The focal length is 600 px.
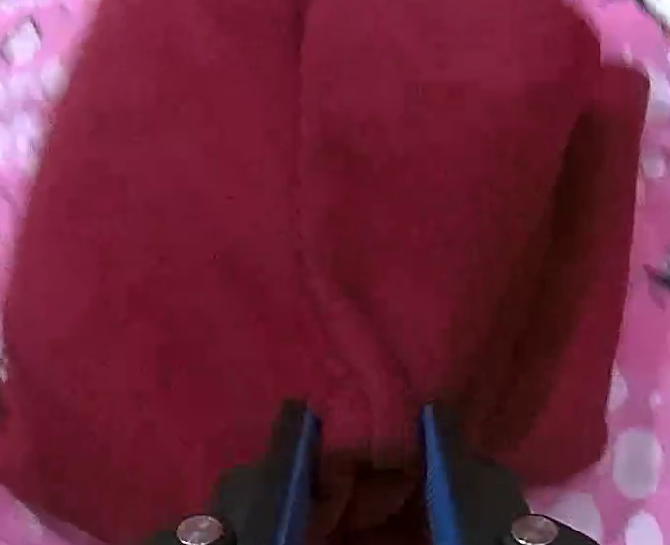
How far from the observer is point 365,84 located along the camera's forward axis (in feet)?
0.504

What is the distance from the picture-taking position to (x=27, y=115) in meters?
0.315

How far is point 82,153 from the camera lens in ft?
0.618

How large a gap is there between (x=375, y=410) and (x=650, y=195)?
147 millimetres

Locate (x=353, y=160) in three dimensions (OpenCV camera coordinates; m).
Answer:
(0.005, -0.028, 0.148)

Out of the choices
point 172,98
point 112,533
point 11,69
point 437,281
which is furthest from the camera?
point 11,69

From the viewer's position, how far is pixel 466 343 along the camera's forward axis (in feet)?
0.433

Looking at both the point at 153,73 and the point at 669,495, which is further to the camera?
the point at 153,73

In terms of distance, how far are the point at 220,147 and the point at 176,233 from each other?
29 mm

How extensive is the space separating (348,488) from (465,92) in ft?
0.333

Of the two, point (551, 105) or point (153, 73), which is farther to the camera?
point (153, 73)

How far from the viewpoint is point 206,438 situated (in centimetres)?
15.1

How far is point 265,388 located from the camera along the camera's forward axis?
147 millimetres

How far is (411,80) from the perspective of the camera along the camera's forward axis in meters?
0.151

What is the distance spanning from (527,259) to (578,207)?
0.095ft

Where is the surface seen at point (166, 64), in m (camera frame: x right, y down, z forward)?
(-0.058, -0.070, 0.187)

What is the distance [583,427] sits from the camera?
5.57 inches
